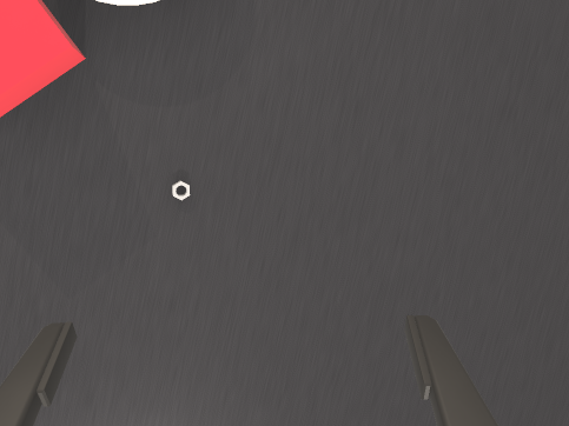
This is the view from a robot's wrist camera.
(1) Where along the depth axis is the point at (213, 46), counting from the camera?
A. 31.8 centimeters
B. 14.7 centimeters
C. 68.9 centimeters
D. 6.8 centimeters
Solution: A. 31.8 centimeters
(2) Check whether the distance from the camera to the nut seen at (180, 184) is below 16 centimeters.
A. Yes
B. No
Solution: B. No
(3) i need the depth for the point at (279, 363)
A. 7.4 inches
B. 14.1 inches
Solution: B. 14.1 inches
